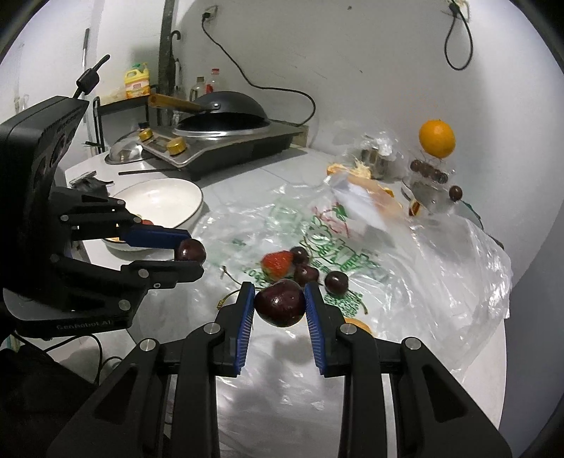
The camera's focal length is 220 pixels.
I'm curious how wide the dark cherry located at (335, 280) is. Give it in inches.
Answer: 1.0 in.
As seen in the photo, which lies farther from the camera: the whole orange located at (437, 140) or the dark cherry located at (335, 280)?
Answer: The whole orange.
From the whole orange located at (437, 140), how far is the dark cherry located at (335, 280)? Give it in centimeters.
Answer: 39.9 cm.
